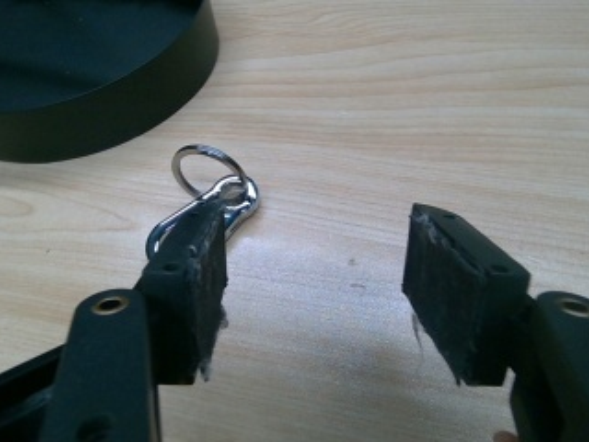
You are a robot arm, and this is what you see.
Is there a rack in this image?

No

Where in the image can you see a small silver carabiner keychain?

251,196

